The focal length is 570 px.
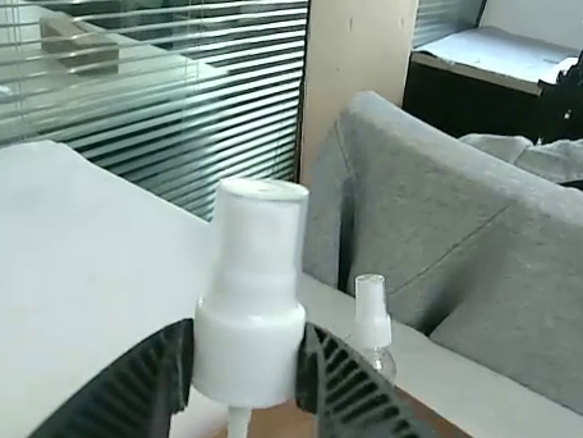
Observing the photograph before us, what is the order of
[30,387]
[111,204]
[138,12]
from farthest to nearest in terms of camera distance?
[138,12]
[111,204]
[30,387]

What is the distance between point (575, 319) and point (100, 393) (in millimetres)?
436

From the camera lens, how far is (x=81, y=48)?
810 millimetres

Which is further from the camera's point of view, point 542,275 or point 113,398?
point 542,275

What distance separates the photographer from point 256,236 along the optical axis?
12.2cm

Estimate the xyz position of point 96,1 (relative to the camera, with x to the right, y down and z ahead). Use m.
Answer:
(-0.270, -0.299, 0.803)

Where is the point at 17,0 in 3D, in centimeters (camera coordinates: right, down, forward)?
(-33.9, -26.9, 71.3)

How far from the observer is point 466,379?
50.1 cm

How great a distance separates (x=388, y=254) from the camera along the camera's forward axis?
52.8cm

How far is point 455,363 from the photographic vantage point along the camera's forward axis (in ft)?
1.70

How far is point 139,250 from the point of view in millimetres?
567

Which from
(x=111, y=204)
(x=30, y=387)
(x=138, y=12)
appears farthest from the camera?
(x=138, y=12)

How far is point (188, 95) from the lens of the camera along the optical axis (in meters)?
1.00

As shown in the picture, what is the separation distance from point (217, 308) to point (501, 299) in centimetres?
40.5

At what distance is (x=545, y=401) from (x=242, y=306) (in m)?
0.45

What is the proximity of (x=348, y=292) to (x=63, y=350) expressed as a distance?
10.77 inches

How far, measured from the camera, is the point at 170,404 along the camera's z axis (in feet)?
0.35

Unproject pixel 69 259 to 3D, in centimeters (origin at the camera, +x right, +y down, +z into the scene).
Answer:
(-21.0, 3.8, 53.6)

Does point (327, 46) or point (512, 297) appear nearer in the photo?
point (512, 297)

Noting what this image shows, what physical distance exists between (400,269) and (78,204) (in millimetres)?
349

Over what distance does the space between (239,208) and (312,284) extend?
1.522 ft

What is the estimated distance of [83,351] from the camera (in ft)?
1.44

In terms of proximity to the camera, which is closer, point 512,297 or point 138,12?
point 512,297
